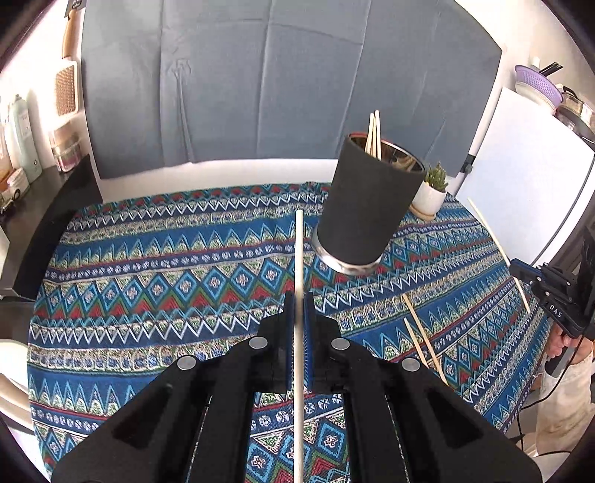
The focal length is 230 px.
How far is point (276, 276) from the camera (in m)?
0.287
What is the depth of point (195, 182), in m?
0.480
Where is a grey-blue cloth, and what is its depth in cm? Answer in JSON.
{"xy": [182, 81], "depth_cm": 31.1}
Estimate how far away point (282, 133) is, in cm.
46.5
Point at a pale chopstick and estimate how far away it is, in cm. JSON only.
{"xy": [420, 327], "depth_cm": 26.1}
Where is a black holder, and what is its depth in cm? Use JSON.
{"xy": [370, 195], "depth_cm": 23.6}
